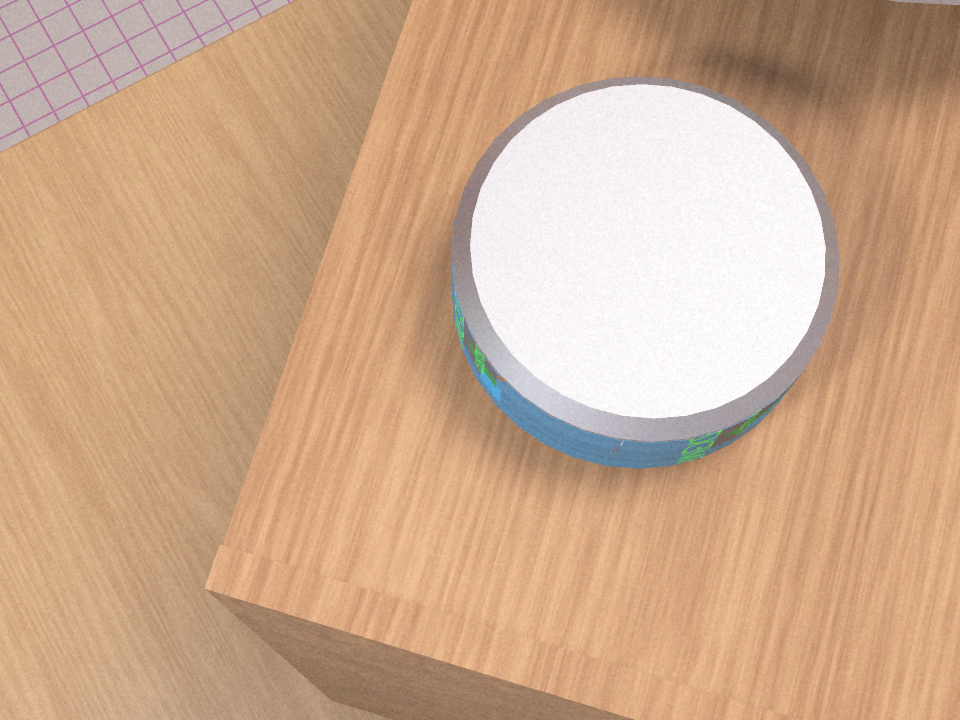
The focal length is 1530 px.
Q: What depth would a depth sensor at the camera report for the can seen at (641, 271)?
A: 32.9 cm
Q: depth of point (392, 582)
A: 34.4 cm
Q: Depth-wise, point (945, 226) or point (9, 228): which comes first?
A: point (945, 226)
Q: Which has more distance from the camera: point (514, 233) or point (206, 674)?
A: point (206, 674)
Q: At what distance from the camera does point (801, 219) appear?
A: 33.3 cm
Q: Looking at this photo, what's the depth of point (774, 79)?
A: 38.1 cm
